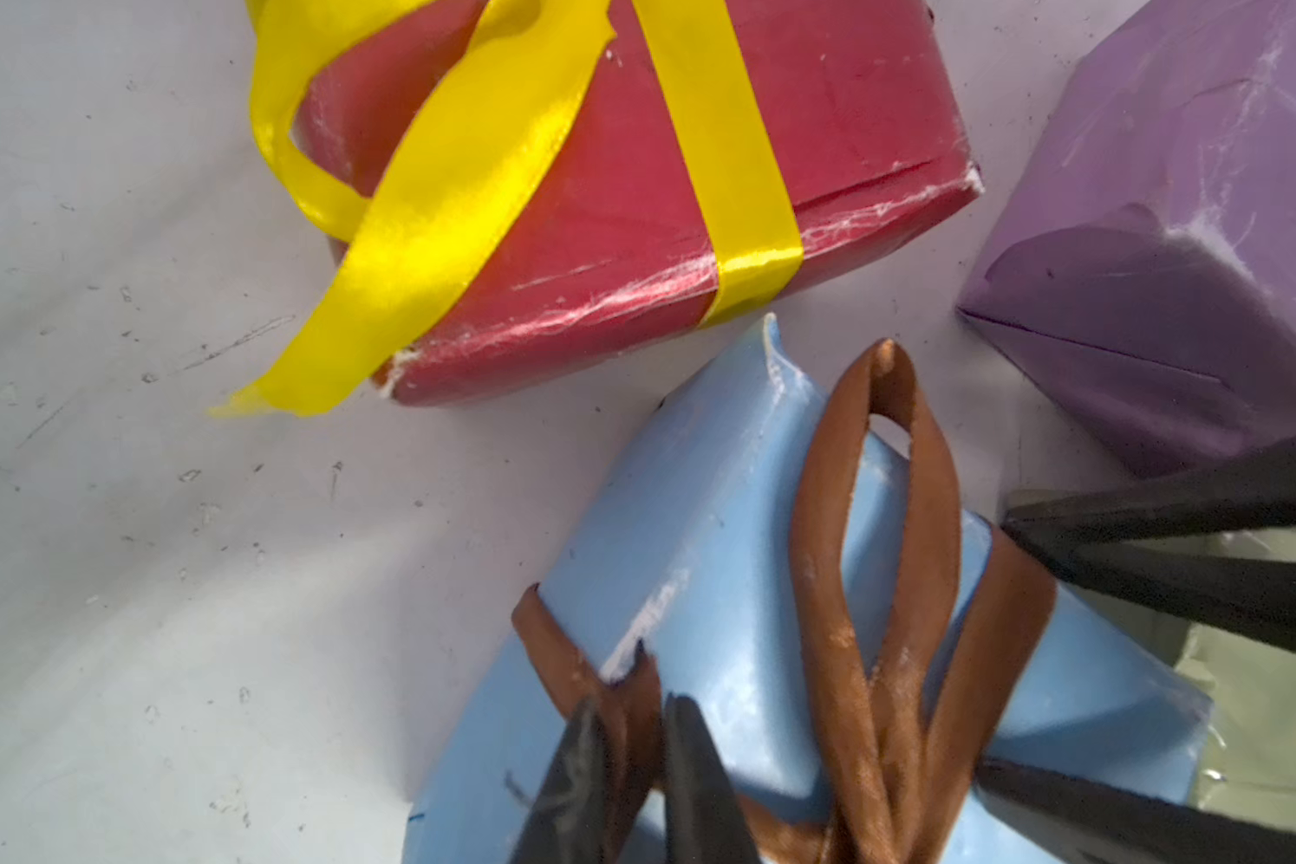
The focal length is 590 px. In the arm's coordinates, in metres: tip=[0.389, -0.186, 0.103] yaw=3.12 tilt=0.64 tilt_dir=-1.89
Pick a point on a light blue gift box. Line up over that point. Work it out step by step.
Light blue gift box: at (712, 607)
Going straight down, the gripper lands at: (646, 729)
Offset right in the picture ≈ 0.012 m
Offset up in the picture ≈ 0.016 m
Picture right, in the arm's axes = (cos(yaw), sin(yaw)) = (cos(3.12), sin(3.12)) = (-1.000, 0.022)
Picture up, in the arm's axes = (-sin(yaw), cos(yaw)) = (-0.022, -1.000)
Move = offset right × picture right + offset up × picture up = 0.012 × (-1.000, 0.022) + 0.016 × (-0.022, -1.000) = (-0.012, -0.016) m
New position = tip + move = (0.389, -0.186) + (-0.012, -0.016) = (0.377, -0.202) m
Distance to move = √((-0.012)² + (-0.016)²) = 0.02000 m
Already lined up (within 0.02 m)? 0.02000 ≥ 0.02, so no
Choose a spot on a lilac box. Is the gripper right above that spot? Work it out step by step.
Lilac box: at (1270, 158)
Going straight down, the gripper lands at: (646, 729)
Offset right in the picture ≈ 0.161 m
Offset up in the picture ≈ 0.112 m
Picture right, in the arm's axes = (cos(yaw), sin(yaw)) = (cos(3.12), sin(3.12)) = (-1.000, 0.022)
Picture up, in the arm's axes = (-sin(yaw), cos(yaw)) = (-0.022, -1.000)
Move = offset right × picture right + offset up × picture up = 0.161 × (-1.000, 0.022) + 0.112 × (-0.022, -1.000) = (-0.163, -0.108) m
New position = tip + move = (0.389, -0.186) + (-0.163, -0.108) = (0.226, -0.294) m
Distance to move = √((-0.163)² + (-0.108)²) = 0.196 m
Lined up (within 0.02 m)? 0.196 ≥ 0.02, so no
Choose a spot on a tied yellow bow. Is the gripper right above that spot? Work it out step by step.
Tied yellow bow: at (459, 139)
Going straight down, the gripper lands at: (646, 729)
Offset right in the picture ≈ -0.032 m
Offset up in the picture ≈ 0.083 m
Picture right, in the arm's axes = (cos(yaw), sin(yaw)) = (cos(3.12), sin(3.12)) = (-1.000, 0.022)
Picture up, in the arm's axes = (-sin(yaw), cos(yaw)) = (-0.022, -1.000)
Move = offset right × picture right + offset up × picture up = -0.032 × (-1.000, 0.022) + 0.083 × (-0.022, -1.000) = (0.030, -0.084) m
New position = tip + move = (0.389, -0.186) + (0.030, -0.084) = (0.419, -0.270) m
Distance to move = √(0.030² + (-0.084)²) = 0.089 m
Lined up (within 0.02 m)? 0.089 ≥ 0.02, so no
